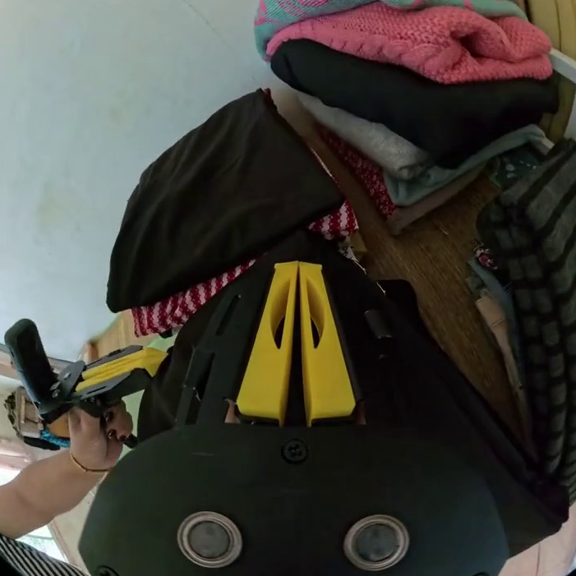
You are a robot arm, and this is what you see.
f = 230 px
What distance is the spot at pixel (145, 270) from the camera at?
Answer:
Approximately 0.268 metres.
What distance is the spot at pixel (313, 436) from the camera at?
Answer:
Approximately 0.049 metres.
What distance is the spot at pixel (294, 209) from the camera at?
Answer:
Approximately 0.212 metres.
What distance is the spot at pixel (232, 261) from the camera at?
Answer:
Approximately 0.237 metres.
